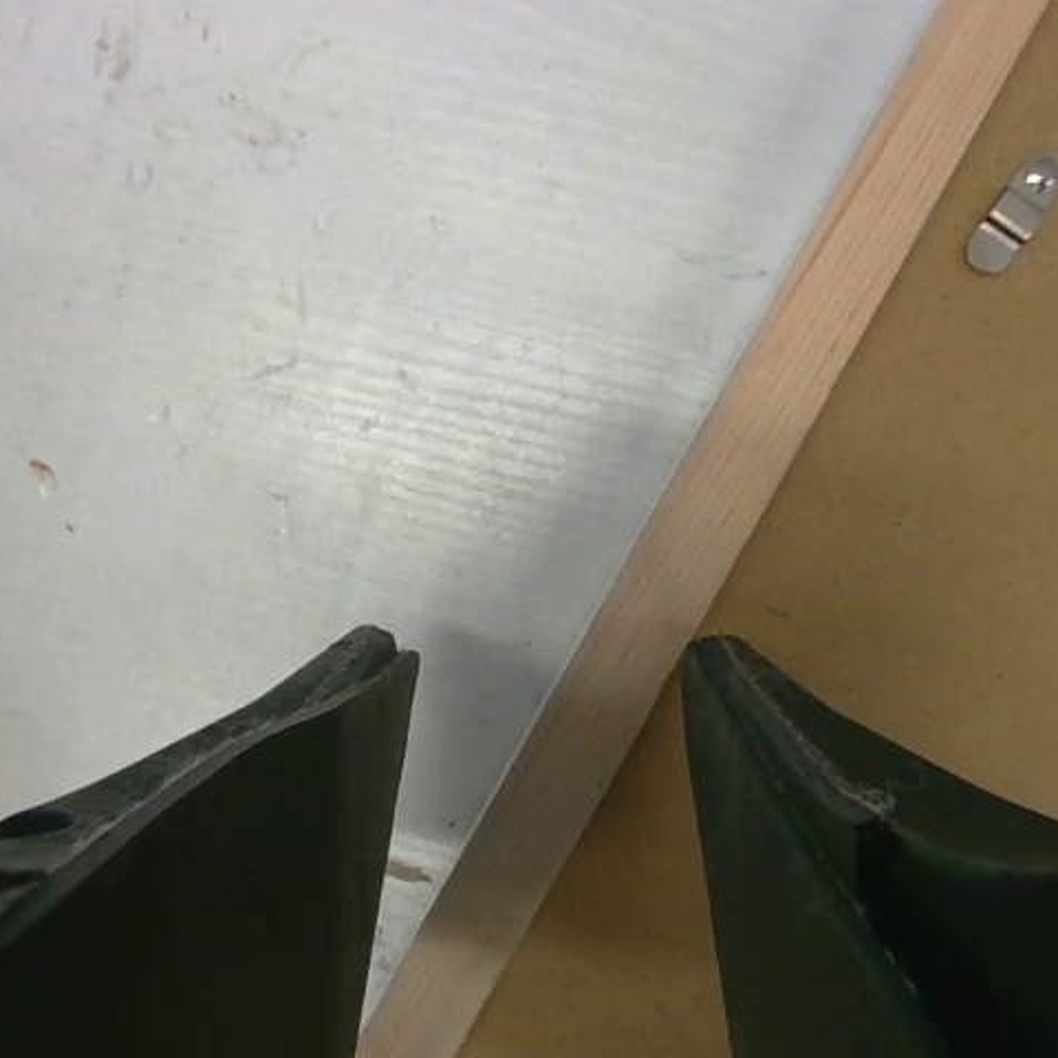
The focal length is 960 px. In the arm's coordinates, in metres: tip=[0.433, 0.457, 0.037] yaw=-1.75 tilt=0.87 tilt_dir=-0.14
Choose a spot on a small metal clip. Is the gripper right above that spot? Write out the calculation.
Small metal clip: at (1017, 214)
Where the gripper would land: (547, 630)
Offset right in the image: about 0.078 m
Offset up in the image: about 0.069 m
Image right, in the arm's axes = (cos(yaw), sin(yaw)) = (cos(-1.75), sin(-1.75)) = (-0.178, -0.984)
Image up, in the arm's axes = (-sin(yaw), cos(yaw)) = (0.984, -0.178)
Move = offset right * image right + offset up * image up = 0.078 * (-0.178, -0.984) + 0.069 * (0.984, -0.178) = (0.054, -0.089) m
Target = tip + move = (0.433, 0.457) + (0.054, -0.089) = (0.487, 0.368) m
Distance to move = sqrt(0.054^2 + (-0.089)^2) = 0.104 m
Lined up (within 0.02 m)? 0.104 >= 0.02, so no
